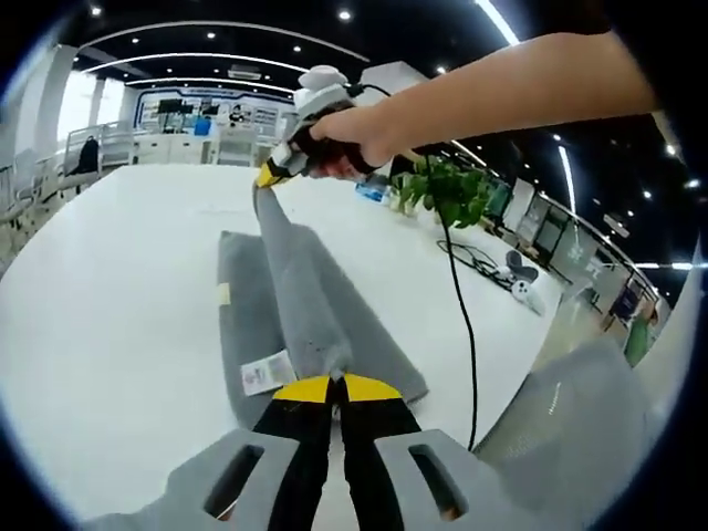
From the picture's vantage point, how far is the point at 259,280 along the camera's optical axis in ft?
0.994

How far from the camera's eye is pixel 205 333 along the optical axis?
0.665 feet

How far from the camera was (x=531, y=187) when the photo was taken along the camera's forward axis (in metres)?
4.630

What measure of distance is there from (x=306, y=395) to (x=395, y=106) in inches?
9.37

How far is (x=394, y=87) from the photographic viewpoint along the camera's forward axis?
261.3 centimetres

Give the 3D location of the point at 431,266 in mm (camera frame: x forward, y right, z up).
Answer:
(553, 208, 11)

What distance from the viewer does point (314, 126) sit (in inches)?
9.98

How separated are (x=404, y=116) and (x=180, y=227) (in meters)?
0.406

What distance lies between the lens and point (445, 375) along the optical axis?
253mm

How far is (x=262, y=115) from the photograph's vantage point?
4.759 metres

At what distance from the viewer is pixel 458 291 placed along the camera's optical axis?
18.71 inches

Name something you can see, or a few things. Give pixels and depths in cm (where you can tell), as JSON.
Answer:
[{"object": "white table", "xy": [122, 288]}, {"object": "white care label", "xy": [268, 373], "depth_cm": 19.4}, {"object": "potted green plant", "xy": [443, 190], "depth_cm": 72.9}, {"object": "black cable", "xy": [464, 310]}, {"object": "grey towel", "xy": [291, 299]}]

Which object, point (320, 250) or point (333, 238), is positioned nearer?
point (320, 250)

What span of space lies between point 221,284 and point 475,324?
41.7 cm

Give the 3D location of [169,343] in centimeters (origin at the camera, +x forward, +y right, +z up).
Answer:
(17.3, -17.3, -7.1)

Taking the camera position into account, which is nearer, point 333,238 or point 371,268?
point 371,268

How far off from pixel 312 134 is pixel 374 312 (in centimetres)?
25.3

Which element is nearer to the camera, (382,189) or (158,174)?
(158,174)
